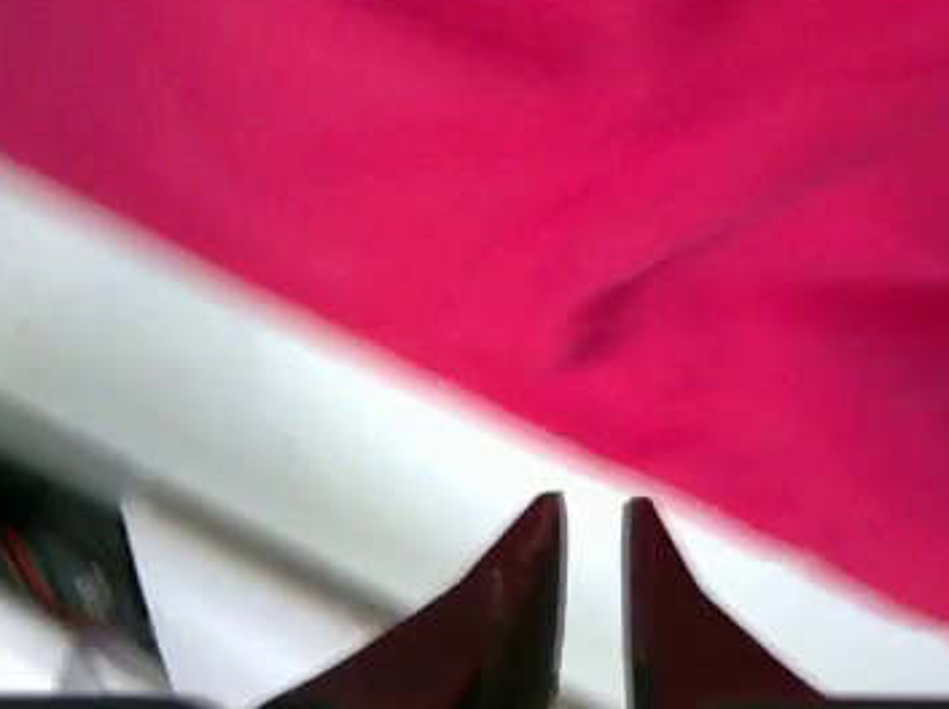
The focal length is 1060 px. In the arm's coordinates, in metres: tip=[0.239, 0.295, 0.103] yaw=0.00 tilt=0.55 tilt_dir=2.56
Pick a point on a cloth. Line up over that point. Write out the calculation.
Cloth: at (829, 95)
Where the gripper would land: (797, 273)
Offset right in the image ≈ 0.004 m
Offset up in the image ≈ 0.037 m
Image right, in the arm's axes = (cos(yaw), sin(yaw)) = (cos(0.00), sin(0.00)) = (1.000, 0.000)
Image up, in the arm's axes = (-sin(yaw), cos(yaw)) = (0.000, 1.000)
Move = offset right × image right + offset up × image up = 0.004 × (1.000, 0.000) + 0.037 × (0.000, 1.000) = (0.004, 0.037) m
Target = tip + move = (0.239, 0.295) + (0.004, 0.037) = (0.243, 0.332) m
Length of the move = √(0.004² + 0.037²) = 0.037 m
Lined up before the move (within 0.02 m)? 0.037 ≥ 0.02, so no
